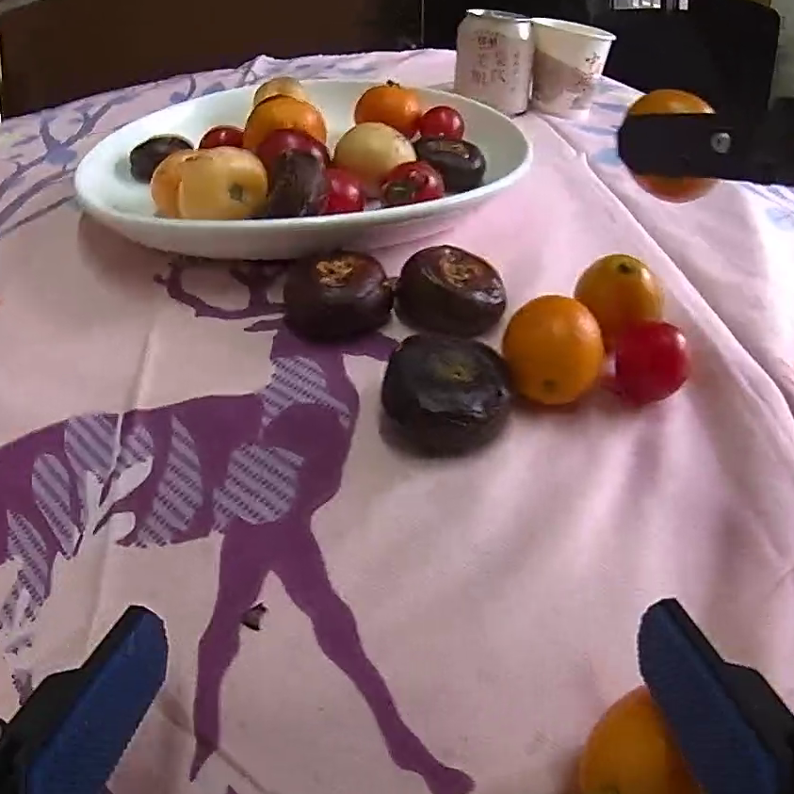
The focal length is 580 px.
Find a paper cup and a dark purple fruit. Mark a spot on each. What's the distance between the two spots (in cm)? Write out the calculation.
Paper cup: pixel (568, 50), depth ≈ 37.3 cm
Dark purple fruit: pixel (338, 297), depth ≈ 20.1 cm
Offset across the image ≈ 31.3 cm
Depth offset = 37.3 − 20.1 = 17.2 cm
Total distance = √(offset across the image² + depth offset²) = √(31.3² + 17.2²) = 35.7 cm
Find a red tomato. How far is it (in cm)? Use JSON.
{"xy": [652, 360], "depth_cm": 18.6}
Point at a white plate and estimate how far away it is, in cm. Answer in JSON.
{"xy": [103, 173], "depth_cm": 26.7}
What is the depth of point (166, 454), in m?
0.17
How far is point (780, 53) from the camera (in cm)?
103.1
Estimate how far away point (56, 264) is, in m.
0.25
